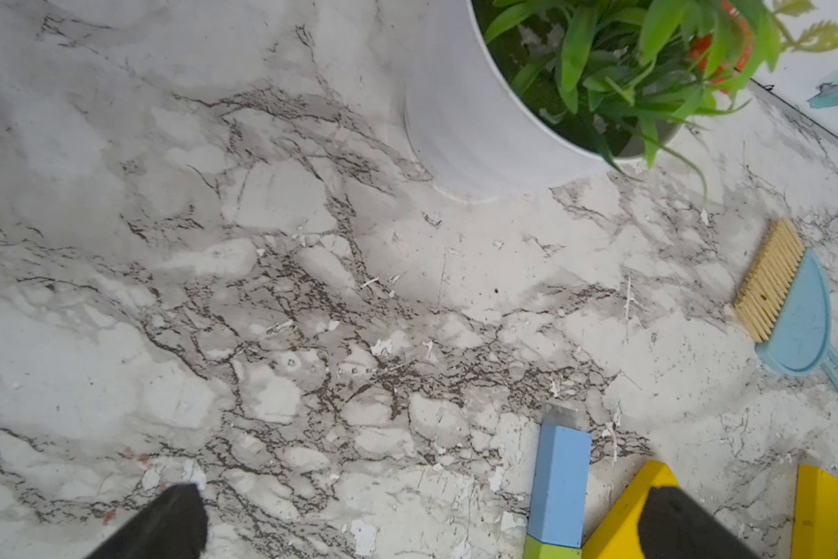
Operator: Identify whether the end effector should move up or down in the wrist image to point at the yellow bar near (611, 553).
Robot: down
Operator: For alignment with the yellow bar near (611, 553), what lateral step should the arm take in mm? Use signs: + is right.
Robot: 116
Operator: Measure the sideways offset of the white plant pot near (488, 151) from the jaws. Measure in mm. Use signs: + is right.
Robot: 32
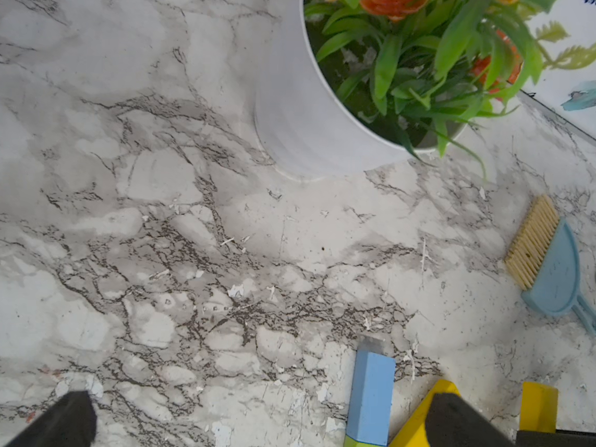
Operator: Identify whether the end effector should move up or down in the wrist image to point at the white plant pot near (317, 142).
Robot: up
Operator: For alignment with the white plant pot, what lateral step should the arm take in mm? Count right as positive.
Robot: 36
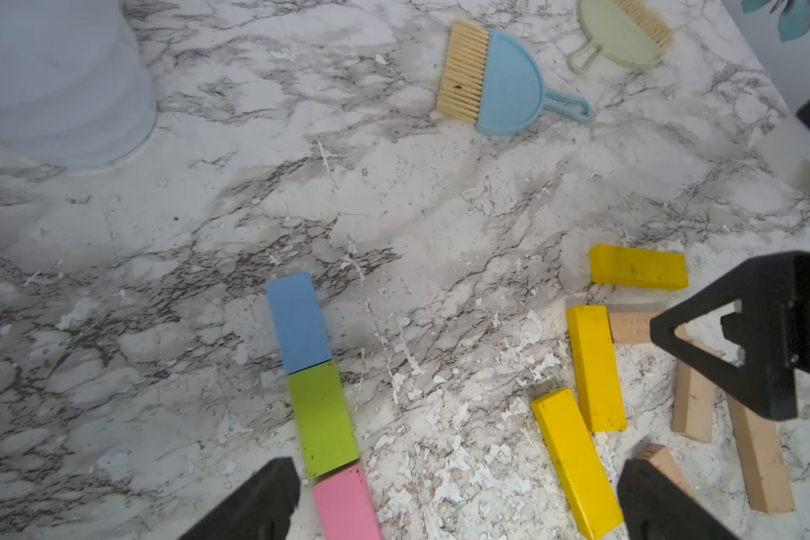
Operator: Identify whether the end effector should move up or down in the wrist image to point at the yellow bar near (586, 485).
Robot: down
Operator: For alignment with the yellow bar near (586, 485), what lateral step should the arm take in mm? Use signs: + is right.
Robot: 92
